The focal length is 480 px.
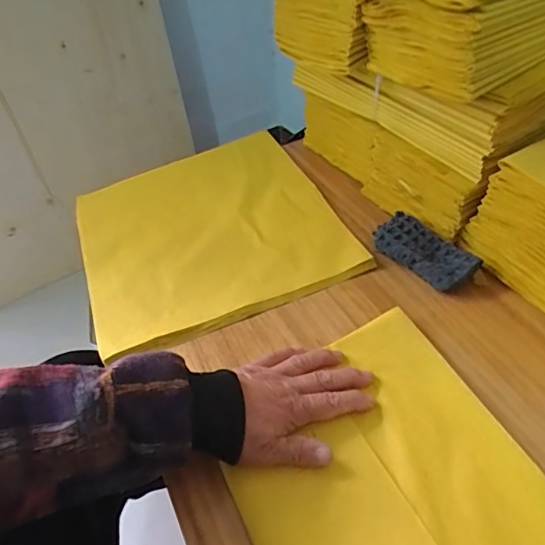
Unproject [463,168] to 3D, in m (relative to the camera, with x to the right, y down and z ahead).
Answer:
(0.191, -0.104, 0.481)

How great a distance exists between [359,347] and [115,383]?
22.7 cm

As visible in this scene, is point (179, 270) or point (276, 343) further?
point (179, 270)

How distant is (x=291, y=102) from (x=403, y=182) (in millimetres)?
943

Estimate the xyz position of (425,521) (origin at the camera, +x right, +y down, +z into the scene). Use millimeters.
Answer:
(108, 175, 345)

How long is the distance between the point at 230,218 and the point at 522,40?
352 mm

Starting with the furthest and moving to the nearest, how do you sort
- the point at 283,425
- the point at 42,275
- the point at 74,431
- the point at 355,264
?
the point at 42,275, the point at 355,264, the point at 283,425, the point at 74,431

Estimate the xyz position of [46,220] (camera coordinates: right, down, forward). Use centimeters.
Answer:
(-50.9, -11.7, 106.9)

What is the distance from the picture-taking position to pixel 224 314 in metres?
0.491

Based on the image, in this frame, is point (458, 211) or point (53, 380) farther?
point (458, 211)

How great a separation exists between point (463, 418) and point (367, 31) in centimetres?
38.1

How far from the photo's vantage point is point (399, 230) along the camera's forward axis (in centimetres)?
52.4

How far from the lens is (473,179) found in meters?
0.479

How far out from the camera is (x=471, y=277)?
0.502 m

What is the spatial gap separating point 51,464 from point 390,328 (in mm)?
300

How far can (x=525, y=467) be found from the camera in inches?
14.31

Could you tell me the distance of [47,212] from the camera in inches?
41.76

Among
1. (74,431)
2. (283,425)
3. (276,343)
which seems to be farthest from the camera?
(276,343)

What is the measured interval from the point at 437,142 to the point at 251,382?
1.003ft

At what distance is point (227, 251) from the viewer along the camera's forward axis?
0.558 metres

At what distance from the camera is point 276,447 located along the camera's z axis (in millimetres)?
365

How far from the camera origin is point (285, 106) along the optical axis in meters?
1.407

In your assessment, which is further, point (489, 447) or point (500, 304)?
point (500, 304)
